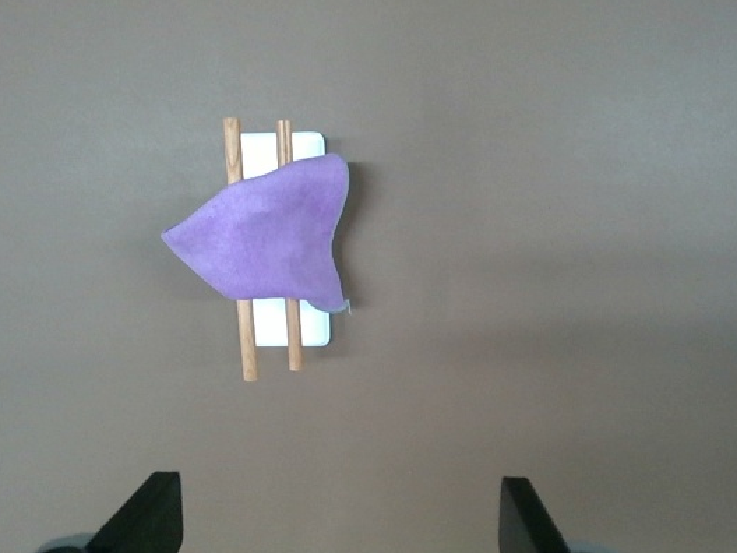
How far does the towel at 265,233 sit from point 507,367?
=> 324 mm
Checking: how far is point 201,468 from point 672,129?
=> 675 mm
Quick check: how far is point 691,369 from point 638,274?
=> 133 mm
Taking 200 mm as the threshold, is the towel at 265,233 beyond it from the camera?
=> Yes
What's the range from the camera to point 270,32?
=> 593 mm
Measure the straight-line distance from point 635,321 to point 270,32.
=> 520 mm
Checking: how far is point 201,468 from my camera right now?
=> 665 mm
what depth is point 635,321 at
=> 615 mm
